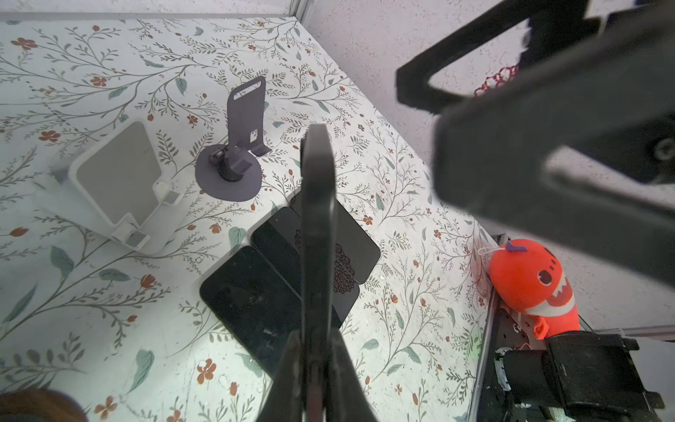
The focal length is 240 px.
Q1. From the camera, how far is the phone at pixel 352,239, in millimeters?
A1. Around 342mm

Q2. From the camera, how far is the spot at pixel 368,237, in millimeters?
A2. Around 356mm

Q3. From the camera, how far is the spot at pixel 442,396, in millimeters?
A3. Around 304mm

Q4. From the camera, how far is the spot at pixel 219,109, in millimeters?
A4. Around 349mm

